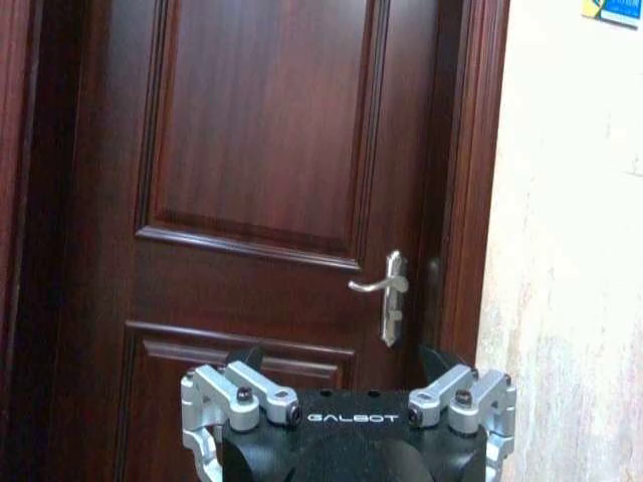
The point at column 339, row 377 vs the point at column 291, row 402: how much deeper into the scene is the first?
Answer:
Approx. 53.9 cm
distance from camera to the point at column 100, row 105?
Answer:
Approx. 61.4 cm
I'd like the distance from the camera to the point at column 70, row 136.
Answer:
Approx. 59.5 cm
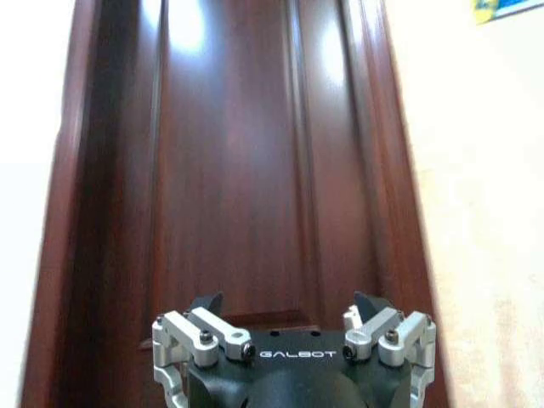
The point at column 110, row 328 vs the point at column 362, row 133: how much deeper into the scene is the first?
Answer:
Approx. 9.1 cm
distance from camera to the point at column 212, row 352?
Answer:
Approx. 12.2 cm
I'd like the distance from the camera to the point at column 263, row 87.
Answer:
Approx. 55.0 cm
